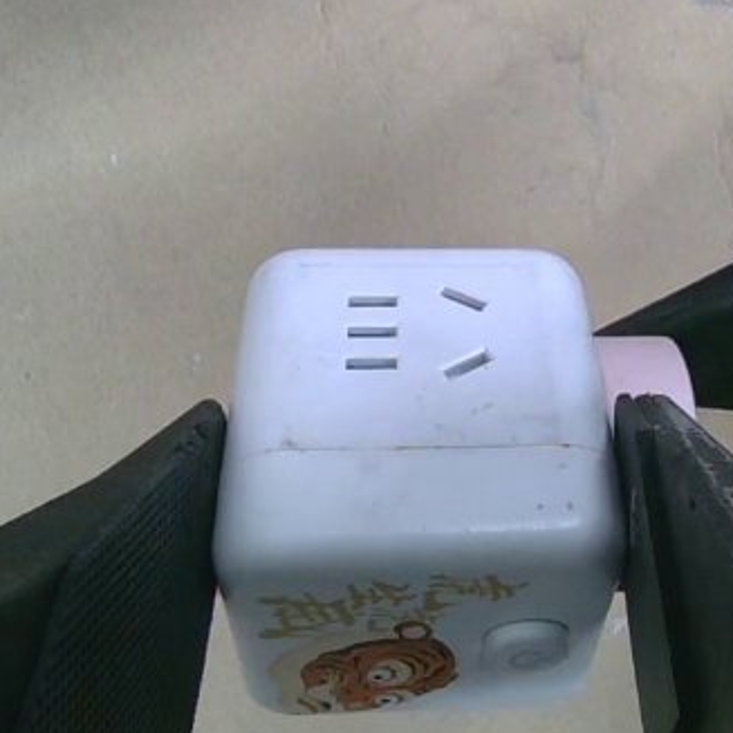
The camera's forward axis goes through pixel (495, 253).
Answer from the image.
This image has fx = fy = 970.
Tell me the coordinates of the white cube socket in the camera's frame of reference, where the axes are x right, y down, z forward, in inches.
(-0.4, 1.3, 5.0)
